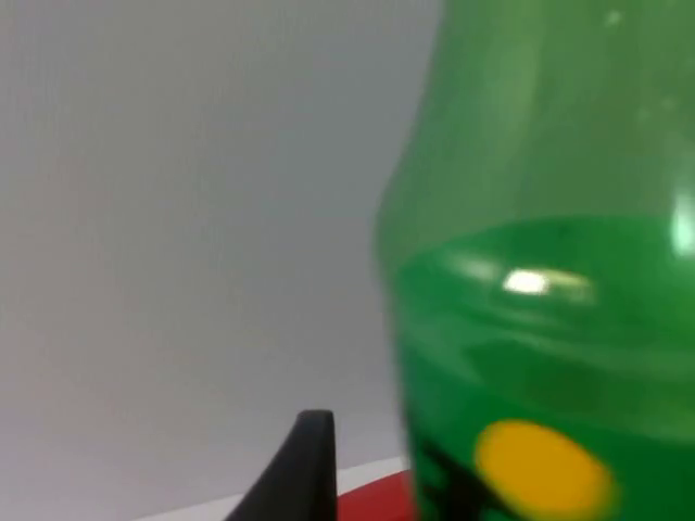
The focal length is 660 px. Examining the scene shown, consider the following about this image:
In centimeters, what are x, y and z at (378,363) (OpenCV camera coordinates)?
(1.2, 4.0, 29.3)

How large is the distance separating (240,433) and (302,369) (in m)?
0.037

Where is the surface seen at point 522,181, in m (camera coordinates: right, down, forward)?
(0.077, -0.041, 0.299)

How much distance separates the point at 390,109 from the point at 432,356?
113mm

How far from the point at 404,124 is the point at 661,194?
13.4 cm

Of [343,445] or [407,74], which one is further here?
[343,445]

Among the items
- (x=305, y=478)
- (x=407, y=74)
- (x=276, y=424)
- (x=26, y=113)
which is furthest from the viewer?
(x=276, y=424)

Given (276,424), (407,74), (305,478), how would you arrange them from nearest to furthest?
(305,478) → (407,74) → (276,424)

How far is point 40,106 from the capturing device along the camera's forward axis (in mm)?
221

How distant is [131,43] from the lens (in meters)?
0.223

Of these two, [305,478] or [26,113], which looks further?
[26,113]

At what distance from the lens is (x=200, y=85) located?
0.233 m

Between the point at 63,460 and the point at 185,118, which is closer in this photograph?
the point at 185,118

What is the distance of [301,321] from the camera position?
0.275m

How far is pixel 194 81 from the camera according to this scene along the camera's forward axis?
0.233 m

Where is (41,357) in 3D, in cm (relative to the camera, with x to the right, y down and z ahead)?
(-11.4, 3.1, 24.7)

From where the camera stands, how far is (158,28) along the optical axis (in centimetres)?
22.4

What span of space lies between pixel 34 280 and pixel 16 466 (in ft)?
0.249

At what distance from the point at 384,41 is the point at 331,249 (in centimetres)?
8.1

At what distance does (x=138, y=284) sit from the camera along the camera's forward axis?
249mm

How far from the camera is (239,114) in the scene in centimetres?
24.1

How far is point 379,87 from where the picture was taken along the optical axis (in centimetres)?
25.3

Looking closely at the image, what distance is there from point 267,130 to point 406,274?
9.1 centimetres
